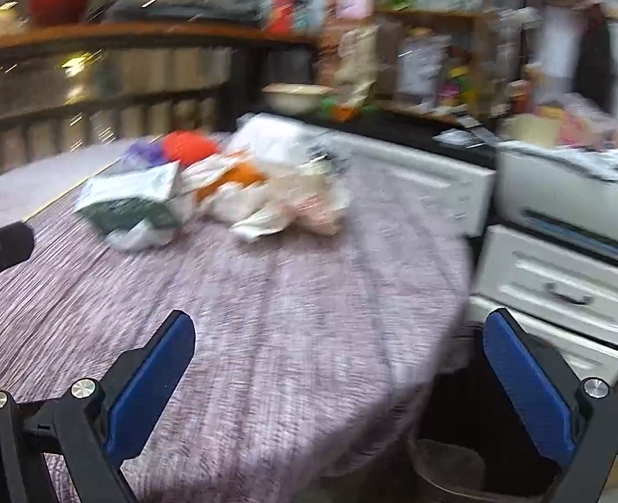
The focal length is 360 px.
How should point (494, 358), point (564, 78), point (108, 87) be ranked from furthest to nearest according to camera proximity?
point (108, 87)
point (564, 78)
point (494, 358)

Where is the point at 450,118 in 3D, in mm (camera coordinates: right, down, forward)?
(352, -329, 803)

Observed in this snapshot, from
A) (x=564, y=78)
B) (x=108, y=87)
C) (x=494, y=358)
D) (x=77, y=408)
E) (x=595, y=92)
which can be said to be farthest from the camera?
(x=108, y=87)

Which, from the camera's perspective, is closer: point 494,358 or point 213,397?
point 494,358

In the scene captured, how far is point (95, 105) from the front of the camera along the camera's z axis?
120.5 centimetres

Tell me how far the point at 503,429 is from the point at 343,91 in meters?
0.833

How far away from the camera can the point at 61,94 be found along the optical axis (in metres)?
1.080

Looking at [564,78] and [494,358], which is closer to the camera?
[494,358]

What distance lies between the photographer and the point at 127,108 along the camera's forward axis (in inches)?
52.04

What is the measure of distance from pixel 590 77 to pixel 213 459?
1061mm

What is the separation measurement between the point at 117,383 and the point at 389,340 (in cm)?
17.8

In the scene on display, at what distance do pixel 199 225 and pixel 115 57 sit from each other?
1.344 meters

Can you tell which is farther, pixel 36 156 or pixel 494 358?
pixel 36 156

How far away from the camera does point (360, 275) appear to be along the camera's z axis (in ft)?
0.948

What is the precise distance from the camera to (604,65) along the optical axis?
0.588m

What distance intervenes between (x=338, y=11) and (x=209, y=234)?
3.316 feet

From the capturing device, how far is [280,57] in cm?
140.3

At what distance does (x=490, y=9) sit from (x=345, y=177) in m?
0.738

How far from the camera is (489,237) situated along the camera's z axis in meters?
0.672

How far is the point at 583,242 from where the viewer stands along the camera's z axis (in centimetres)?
53.0

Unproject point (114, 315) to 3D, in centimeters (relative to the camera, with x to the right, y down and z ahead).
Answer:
(-13.5, 4.7, 21.9)

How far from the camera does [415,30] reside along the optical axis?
0.835 meters

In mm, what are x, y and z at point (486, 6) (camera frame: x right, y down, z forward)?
(470, -654, 710)
